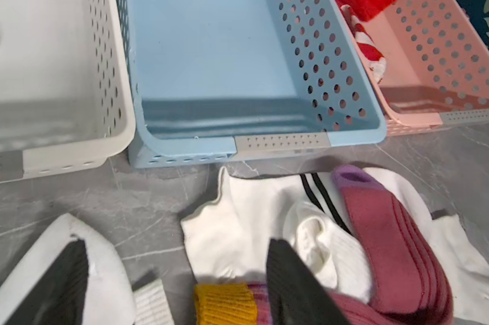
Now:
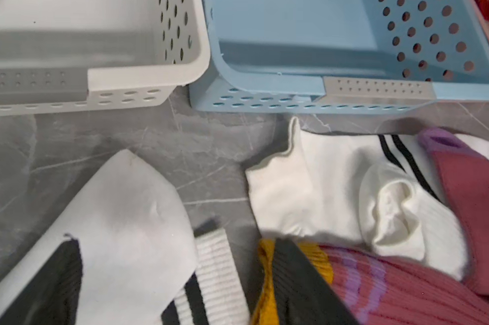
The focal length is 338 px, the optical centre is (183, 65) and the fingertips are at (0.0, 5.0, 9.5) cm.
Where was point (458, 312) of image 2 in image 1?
out of view
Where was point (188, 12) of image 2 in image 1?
[117, 87]
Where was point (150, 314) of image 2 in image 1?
out of view
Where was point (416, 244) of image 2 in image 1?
[329, 274]
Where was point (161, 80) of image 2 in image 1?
[92, 154]
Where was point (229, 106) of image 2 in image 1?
[164, 162]
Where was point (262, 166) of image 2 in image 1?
[195, 215]
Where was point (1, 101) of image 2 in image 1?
out of view
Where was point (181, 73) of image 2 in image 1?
[111, 145]
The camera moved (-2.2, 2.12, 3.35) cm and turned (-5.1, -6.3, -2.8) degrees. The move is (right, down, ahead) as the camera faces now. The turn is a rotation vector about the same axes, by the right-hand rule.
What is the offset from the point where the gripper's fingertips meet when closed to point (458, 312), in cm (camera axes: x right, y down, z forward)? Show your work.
Same point in image 1: out of view, so can't triangulate
Depth by eye ≈ 21.9 cm
Right of the camera ≈ 18.0 cm
Down from the camera ≈ 15.1 cm
Offset = (right, down, depth) - fingertips = (18.0, 15.1, 21.9) - (0.0, 5.0, 9.5) = (18.0, 10.1, 12.4) cm
Would closing now pinch that exact spot? no
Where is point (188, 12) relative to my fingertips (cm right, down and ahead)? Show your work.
Same point in image 1: (117, 87)
Lens distortion: small, but non-square pixels can throw off triangulation
Depth by eye ≈ 19.9 cm
Right of the camera ≈ 0.3 cm
Down from the camera ≈ -2.9 cm
Offset = (right, down, depth) - fingertips = (0.3, -2.9, 19.9) - (0.0, 5.0, 9.5) = (0.3, -7.9, 10.4) cm
Would closing now pinch that exact spot? no
